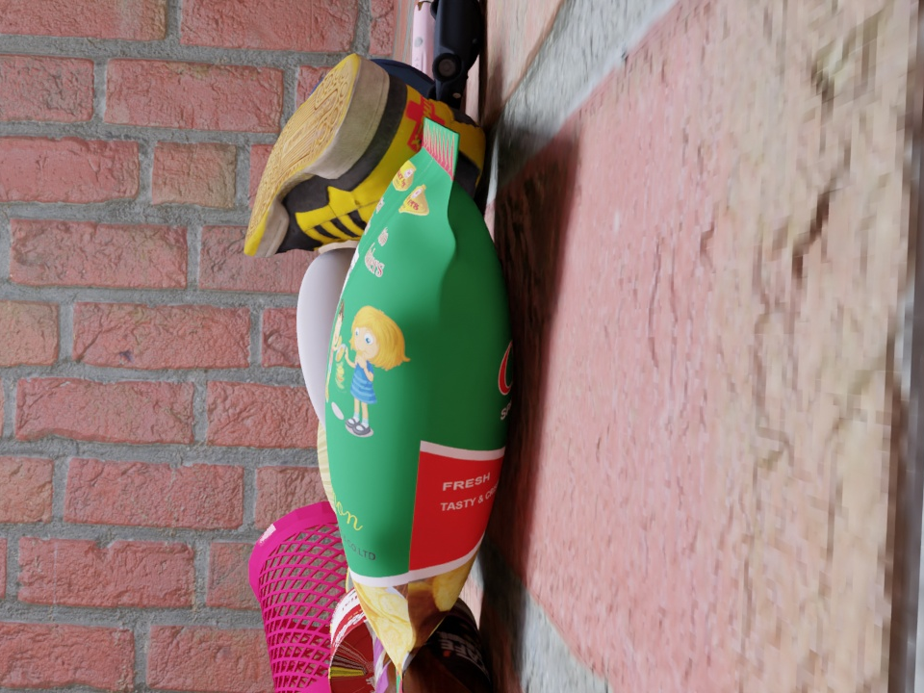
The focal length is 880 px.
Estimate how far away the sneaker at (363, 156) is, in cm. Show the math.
Edge pixels: (261, 176), (484, 176)
Actual span across the view ≈ 15.5 cm
Apparent span = 484 − 261 = 223 px
Depth = focal length × actual span / apparent span = 880 × 15.5 / 223 = 61.2 cm
